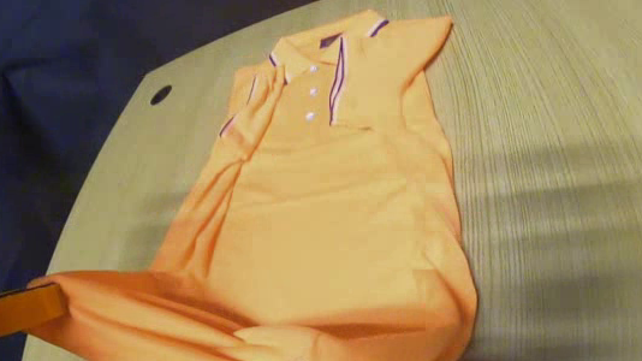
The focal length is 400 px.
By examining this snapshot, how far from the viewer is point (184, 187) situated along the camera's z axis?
0.420 metres

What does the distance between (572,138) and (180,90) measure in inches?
22.60

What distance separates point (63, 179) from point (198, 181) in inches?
32.68

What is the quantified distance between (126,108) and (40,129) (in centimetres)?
36.5

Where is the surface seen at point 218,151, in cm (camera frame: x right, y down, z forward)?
(-10.9, -3.7, 40.2)

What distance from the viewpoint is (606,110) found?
9.67 inches

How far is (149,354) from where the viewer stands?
0.477 feet

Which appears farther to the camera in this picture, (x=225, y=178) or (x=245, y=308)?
(x=225, y=178)

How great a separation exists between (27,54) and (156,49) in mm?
337

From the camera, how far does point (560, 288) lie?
0.191 metres

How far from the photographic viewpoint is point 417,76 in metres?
0.360

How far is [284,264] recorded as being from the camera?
0.288m

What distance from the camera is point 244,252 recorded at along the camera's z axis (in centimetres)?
31.3

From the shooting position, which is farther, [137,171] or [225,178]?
[137,171]

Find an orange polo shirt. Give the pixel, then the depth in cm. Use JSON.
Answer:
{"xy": [310, 232], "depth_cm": 29.7}

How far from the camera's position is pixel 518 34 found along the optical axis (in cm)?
34.5

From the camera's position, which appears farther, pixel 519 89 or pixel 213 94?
pixel 213 94

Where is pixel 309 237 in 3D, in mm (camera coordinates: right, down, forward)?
(-9, 50, 294)
